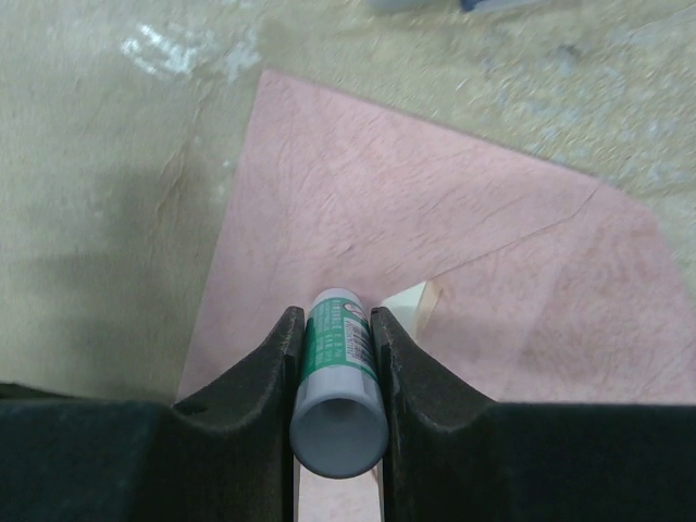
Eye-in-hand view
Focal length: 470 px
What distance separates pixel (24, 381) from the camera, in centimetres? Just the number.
18.4
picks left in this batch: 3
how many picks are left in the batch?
3 picks left
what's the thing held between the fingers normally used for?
It looks like a glue stick, which is normally used for sticking paper together.
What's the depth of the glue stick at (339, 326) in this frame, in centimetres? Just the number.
12.4
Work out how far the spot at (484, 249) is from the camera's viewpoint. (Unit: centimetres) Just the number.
15.5
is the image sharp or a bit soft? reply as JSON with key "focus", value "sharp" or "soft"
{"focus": "soft"}
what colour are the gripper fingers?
The gripper fingers are black.
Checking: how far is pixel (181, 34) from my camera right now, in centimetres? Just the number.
14.9
